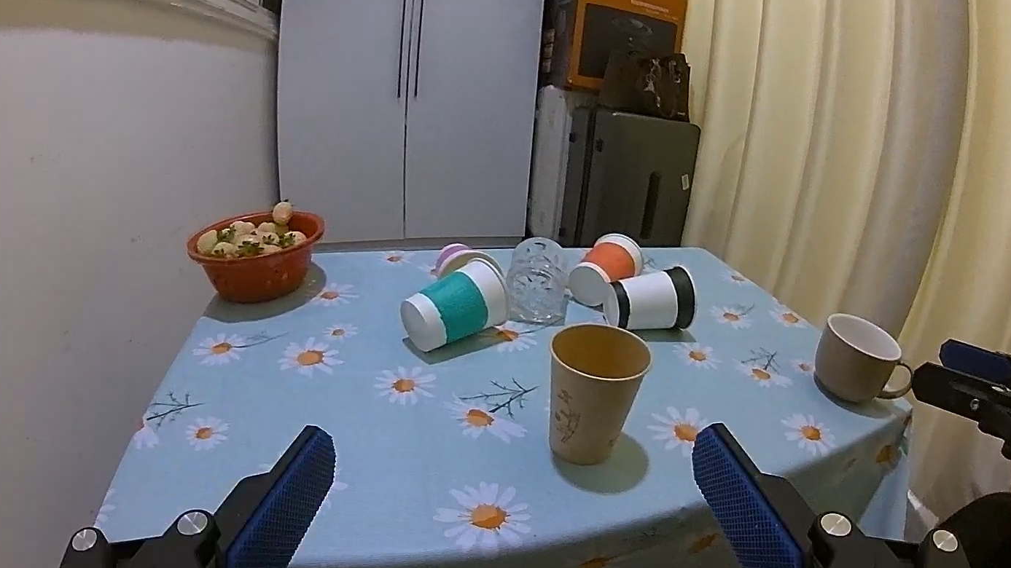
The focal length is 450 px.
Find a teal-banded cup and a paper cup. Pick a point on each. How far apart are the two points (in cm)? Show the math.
Teal-banded cup: pixel (463, 302), depth ≈ 42.2 cm
Paper cup: pixel (601, 404), depth ≈ 28.2 cm
Difference in the image plane ≈ 12.3 cm
Depth difference = 42.2 - 28.2 = 14.0 cm
Total distance = sqrt(difference in the image plane^2 + depth difference^2) = sqrt(12.3^2 + 14.0^2) = 18.6 cm
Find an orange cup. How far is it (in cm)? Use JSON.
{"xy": [614, 260], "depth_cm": 54.2}
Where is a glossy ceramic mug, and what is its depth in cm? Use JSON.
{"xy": [856, 358], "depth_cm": 35.7}
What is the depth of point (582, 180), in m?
1.465
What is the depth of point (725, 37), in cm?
112.5
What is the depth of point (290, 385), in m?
0.361
